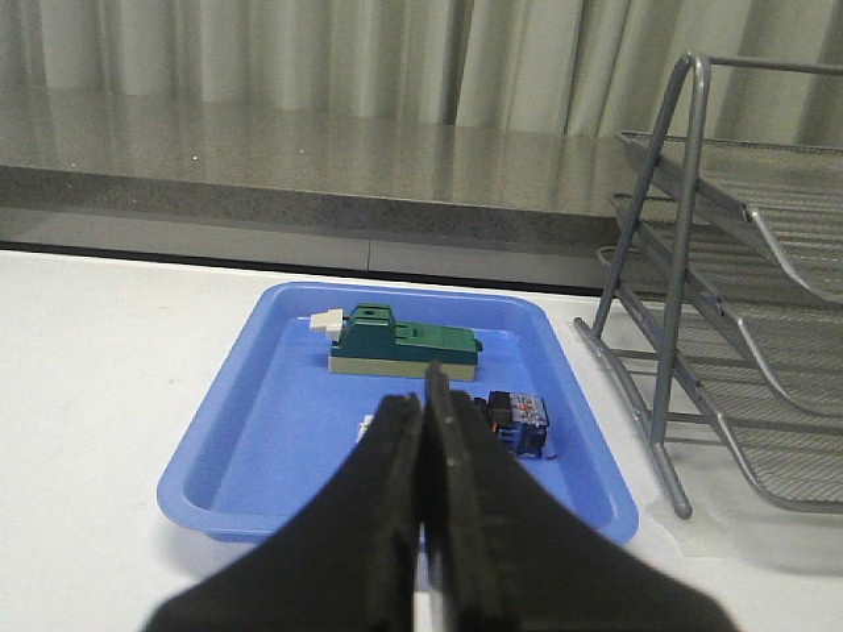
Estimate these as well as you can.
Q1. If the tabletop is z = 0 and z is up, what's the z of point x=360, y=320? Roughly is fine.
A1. 0.05 m.

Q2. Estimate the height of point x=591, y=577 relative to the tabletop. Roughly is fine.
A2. 0.22 m.

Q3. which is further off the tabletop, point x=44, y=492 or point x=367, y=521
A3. Point x=367, y=521.

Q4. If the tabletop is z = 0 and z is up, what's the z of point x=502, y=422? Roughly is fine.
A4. 0.03 m.

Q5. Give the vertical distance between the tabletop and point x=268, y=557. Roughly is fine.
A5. 0.22 m.

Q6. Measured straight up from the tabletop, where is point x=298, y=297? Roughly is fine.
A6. 0.02 m.

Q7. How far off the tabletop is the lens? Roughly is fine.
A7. 0.27 m.

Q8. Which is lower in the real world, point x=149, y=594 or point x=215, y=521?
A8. Point x=149, y=594.

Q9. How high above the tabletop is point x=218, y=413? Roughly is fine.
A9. 0.03 m.

